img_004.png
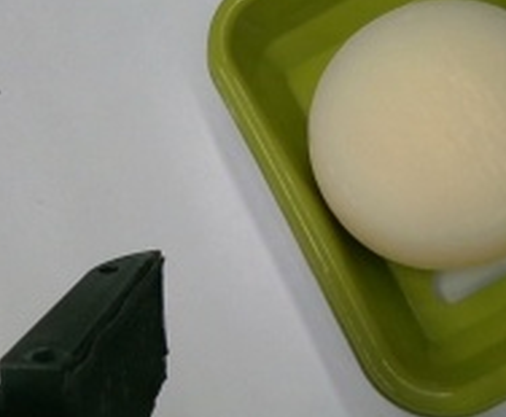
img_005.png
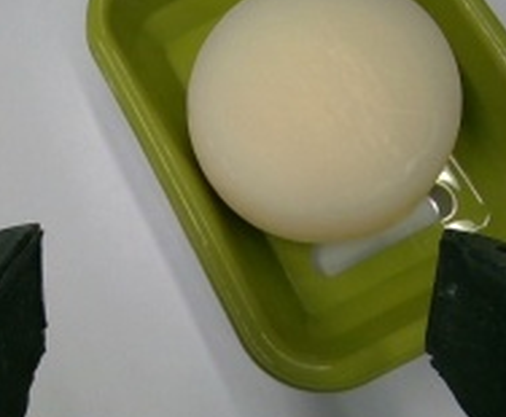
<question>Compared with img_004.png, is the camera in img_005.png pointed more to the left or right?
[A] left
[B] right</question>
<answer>B</answer>
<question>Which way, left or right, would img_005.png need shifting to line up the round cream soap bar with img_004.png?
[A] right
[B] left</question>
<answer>A</answer>
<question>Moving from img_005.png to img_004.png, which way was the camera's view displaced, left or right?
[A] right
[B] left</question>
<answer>B</answer>
